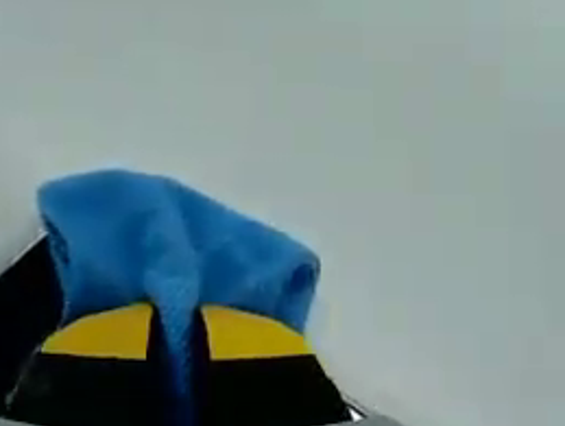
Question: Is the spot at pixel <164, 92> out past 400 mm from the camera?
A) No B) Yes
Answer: A

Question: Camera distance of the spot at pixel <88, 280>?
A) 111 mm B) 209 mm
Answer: A

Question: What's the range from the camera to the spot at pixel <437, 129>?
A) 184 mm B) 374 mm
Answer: A

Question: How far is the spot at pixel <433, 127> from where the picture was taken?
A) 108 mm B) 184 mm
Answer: B

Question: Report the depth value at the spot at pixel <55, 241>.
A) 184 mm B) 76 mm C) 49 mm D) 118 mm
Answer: D

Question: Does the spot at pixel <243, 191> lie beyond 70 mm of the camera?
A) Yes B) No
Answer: A

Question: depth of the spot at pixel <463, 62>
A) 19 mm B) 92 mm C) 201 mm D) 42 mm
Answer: C

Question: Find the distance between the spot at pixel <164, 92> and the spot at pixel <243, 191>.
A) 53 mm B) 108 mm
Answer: A

